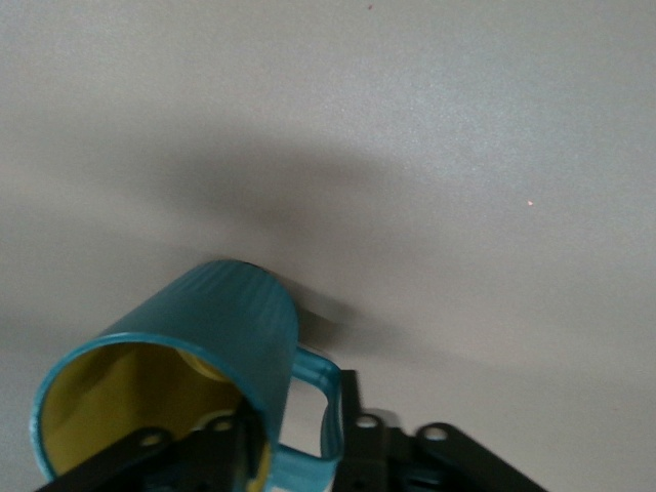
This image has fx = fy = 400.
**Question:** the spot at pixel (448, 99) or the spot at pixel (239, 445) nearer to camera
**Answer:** The spot at pixel (239, 445).

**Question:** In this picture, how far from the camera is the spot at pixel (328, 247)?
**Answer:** 20.4 centimetres.

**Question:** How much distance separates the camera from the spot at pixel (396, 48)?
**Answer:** 18.0 centimetres.

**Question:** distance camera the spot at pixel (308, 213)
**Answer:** 20.0 centimetres.

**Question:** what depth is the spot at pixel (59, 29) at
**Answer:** 18.6 centimetres.

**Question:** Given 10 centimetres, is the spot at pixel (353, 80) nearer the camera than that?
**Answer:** No.

